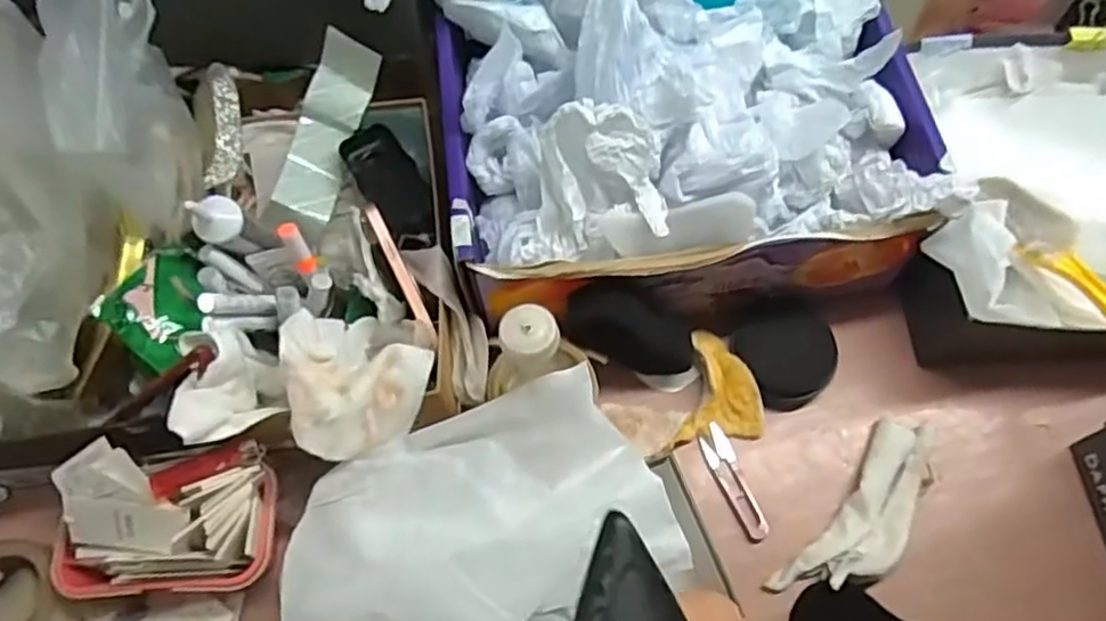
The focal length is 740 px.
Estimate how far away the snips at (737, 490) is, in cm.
63.5
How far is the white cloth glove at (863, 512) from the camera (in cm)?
60.4
